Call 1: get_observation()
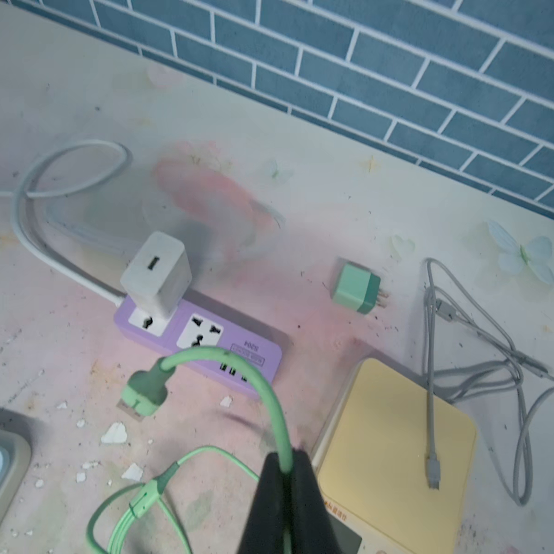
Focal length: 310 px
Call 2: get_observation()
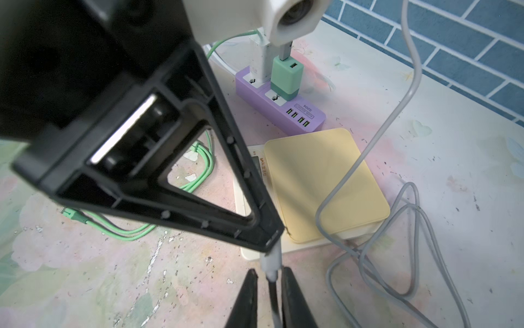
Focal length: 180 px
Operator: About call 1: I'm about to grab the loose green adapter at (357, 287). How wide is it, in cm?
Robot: The width across the loose green adapter at (357, 287) works out to 5.7 cm.
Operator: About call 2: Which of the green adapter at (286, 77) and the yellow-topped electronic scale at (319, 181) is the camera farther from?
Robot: Between the green adapter at (286, 77) and the yellow-topped electronic scale at (319, 181), the one lying at greater depth is the green adapter.
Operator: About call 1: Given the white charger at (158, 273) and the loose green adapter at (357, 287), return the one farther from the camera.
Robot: Between the loose green adapter at (357, 287) and the white charger at (158, 273), the one that lies farther from the camera is the loose green adapter.
